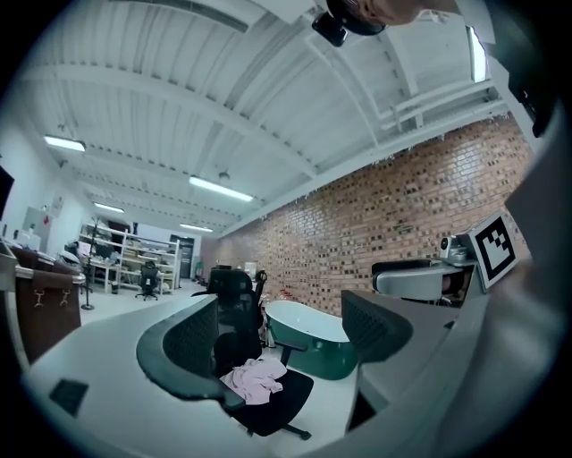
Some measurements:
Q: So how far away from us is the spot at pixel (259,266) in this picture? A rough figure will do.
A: Somewhere near 3.0 meters.
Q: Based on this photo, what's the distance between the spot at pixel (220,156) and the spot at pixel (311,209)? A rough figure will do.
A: roughly 1.8 meters
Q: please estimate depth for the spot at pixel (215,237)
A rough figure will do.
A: Maybe 5.4 meters.
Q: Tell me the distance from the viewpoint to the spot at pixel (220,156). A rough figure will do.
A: It's 2.0 meters away.
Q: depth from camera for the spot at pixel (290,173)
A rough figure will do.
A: 2.5 meters.
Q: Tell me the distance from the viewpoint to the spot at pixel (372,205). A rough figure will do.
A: That's 1.5 meters.
